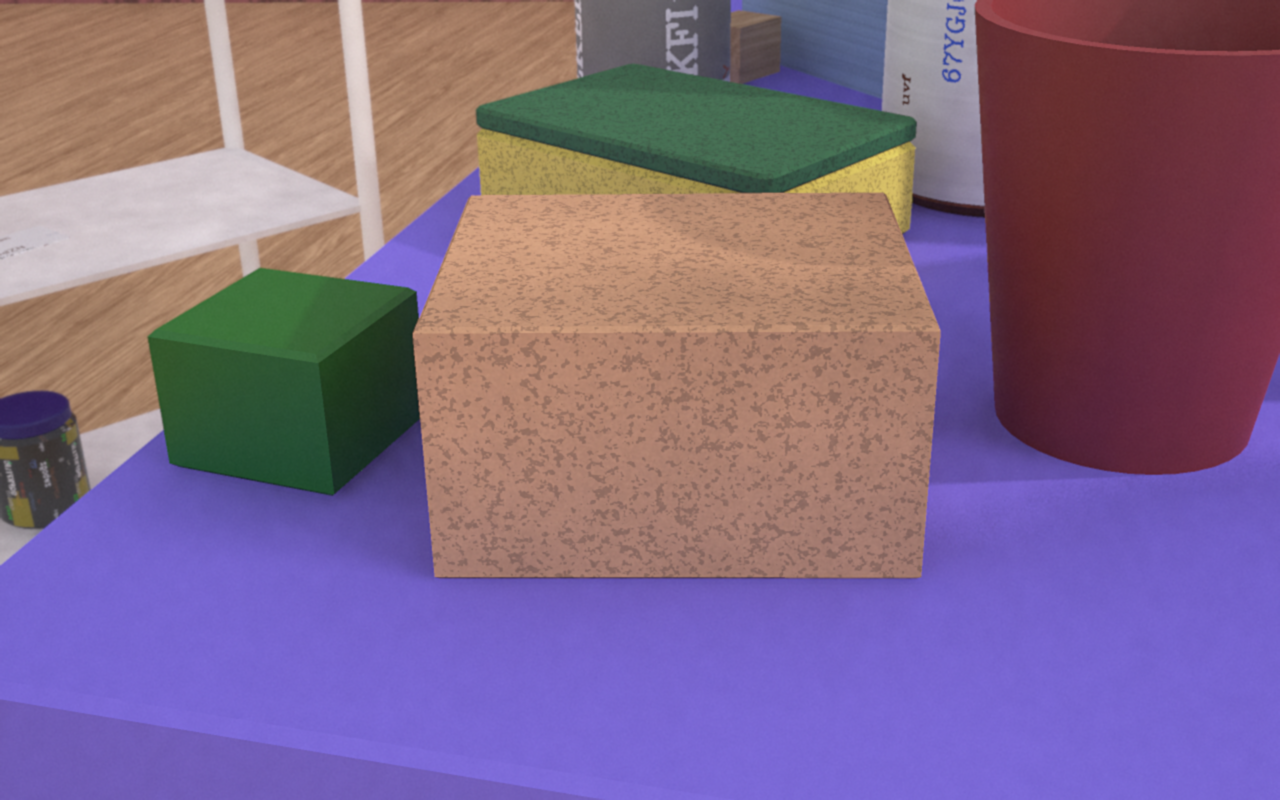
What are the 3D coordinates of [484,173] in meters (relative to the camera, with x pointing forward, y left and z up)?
(0.420, 0.044, 0.064)

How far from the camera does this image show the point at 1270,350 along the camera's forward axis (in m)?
0.28

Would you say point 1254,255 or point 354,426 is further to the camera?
point 354,426

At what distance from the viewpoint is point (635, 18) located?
0.49m

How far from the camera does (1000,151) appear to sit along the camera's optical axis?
0.28 m

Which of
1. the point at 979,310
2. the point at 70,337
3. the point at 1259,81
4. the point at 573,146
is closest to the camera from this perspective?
the point at 1259,81

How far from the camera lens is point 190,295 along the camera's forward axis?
2008 mm

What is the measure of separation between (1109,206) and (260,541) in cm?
16.2

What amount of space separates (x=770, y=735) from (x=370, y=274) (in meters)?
0.21

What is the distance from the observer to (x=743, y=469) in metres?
0.24

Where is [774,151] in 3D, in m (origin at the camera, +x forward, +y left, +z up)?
(0.371, -0.034, 0.062)

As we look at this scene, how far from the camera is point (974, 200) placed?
417mm

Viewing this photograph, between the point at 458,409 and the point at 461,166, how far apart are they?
2.33 m

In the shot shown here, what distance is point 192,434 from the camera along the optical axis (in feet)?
0.95

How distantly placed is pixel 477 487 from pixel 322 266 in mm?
1910

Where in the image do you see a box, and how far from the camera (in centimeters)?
(677, 389), 23.9 centimeters

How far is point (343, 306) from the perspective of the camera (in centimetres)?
29.1

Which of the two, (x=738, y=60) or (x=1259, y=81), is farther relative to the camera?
(x=738, y=60)
